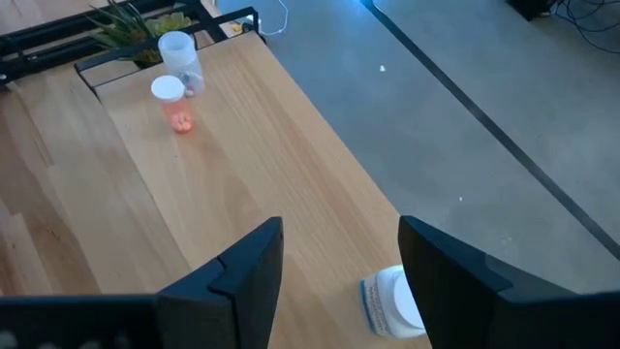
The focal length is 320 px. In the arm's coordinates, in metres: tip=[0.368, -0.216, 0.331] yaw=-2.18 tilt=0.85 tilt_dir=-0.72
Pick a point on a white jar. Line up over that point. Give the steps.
White jar: pixel (388, 301)
Going straight down, the gripper lands at: (301, 295)
Offset right in the picture ≈ 0.055 m
Offset up in the picture ≈ -0.010 m
Picture right, in the arm's axes = (cos(yaw), sin(yaw)) = (cos(-2.18), sin(-2.18)) = (-0.572, -0.820)
Picture up, in the arm's axes = (-sin(yaw), cos(yaw)) = (0.820, -0.572)
Move = offset right × picture right + offset up × picture up = 0.055 × (-0.572, -0.820) + (-0.010) × (0.820, -0.572) = (-0.040, -0.039) m
Target = tip + move = (0.368, -0.216) + (-0.040, -0.039) = (0.328, -0.255) m
Distance to move = √((-0.040)² + (-0.039)²) = 0.056 m
Lined up to begin with (within 0.02 m)? 0.056 ≥ 0.02, so no
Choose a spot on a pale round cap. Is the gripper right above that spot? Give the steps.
Pale round cap: pixel (167, 86)
Going straight down, the gripper lands at: (301, 295)
Offset right in the picture ≈ -0.130 m
Offset up in the picture ≈ 0.162 m
Picture right, in the arm's axes = (cos(yaw), sin(yaw)) = (cos(-2.18), sin(-2.18)) = (-0.572, -0.820)
Picture up, in the arm's axes = (-sin(yaw), cos(yaw)) = (0.820, -0.572)
Move = offset right × picture right + offset up × picture up = -0.130 × (-0.572, -0.820) + 0.162 × (0.820, -0.572) = (0.207, 0.014) m
Target = tip + move = (0.368, -0.216) + (0.207, 0.014) = (0.575, -0.202) m
Distance to move = √(0.207² + 0.014²) = 0.207 m
Lined up (within 0.02 m)? 0.207 ≥ 0.02, so no
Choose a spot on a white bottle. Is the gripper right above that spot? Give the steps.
White bottle: pixel (175, 44)
Going straight down, the gripper lands at: (301, 295)
Offset right in the picture ≈ -0.134 m
Offset up in the picture ≈ 0.216 m
Picture right, in the arm's axes = (cos(yaw), sin(yaw)) = (cos(-2.18), sin(-2.18)) = (-0.572, -0.820)
Picture up, in the arm's axes = (-sin(yaw), cos(yaw)) = (0.820, -0.572)
Move = offset right × picture right + offset up × picture up = -0.134 × (-0.572, -0.820) + 0.216 × (0.820, -0.572) = (0.254, -0.014) m
Target = tip + move = (0.368, -0.216) + (0.254, -0.014) = (0.622, -0.230) m
Distance to move = √(0.254² + (-0.014)²) = 0.254 m
Lined up (within 0.02 m)? 0.254 ≥ 0.02, so no
